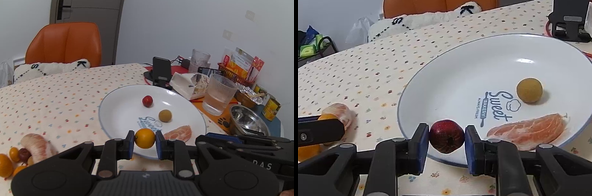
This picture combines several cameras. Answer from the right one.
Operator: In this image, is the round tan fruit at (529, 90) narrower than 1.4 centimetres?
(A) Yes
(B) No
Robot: B
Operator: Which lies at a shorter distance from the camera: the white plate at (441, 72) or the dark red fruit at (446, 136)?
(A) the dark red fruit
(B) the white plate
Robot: A
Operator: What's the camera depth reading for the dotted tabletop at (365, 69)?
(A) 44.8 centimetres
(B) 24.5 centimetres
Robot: A
